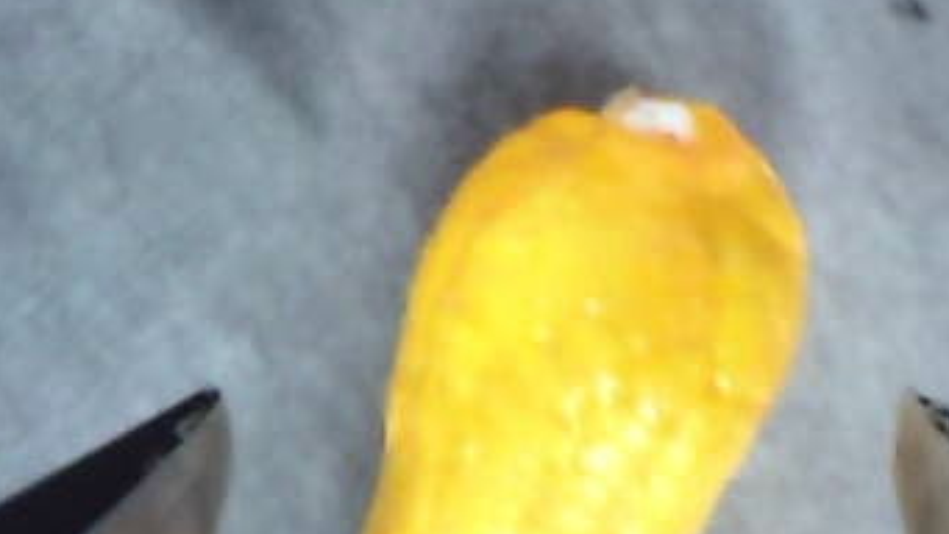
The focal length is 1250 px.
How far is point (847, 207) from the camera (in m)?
0.16
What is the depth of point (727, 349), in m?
0.13
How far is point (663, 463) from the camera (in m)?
0.13
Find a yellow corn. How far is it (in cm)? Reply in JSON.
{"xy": [602, 326], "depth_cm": 12.6}
